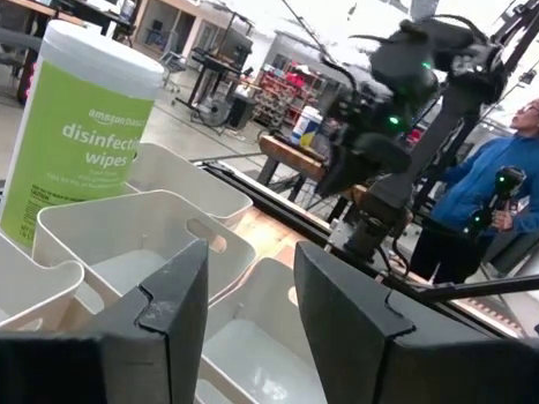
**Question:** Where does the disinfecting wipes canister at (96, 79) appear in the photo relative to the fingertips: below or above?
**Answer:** Above.

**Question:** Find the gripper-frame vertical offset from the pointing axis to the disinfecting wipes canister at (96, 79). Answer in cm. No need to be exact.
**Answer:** Up by 4 centimetres.

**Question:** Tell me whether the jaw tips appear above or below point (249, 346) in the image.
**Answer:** Above.

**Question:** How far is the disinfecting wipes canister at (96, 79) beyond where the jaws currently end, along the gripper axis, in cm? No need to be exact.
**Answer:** Around 21 centimetres.

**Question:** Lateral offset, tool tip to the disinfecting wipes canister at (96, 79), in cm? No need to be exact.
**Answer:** Left by 11 centimetres.

